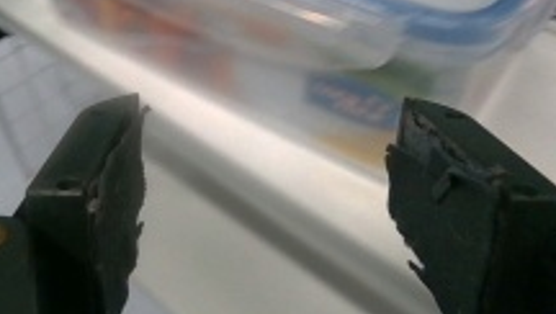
what depth is pixel (91, 140) at
Answer: Maybe 7.9 cm.
Is pixel (145, 274) further back in the scene than pixel (456, 268)?
Answer: yes
depth of pixel (117, 263)
Answer: That's 8.0 cm.
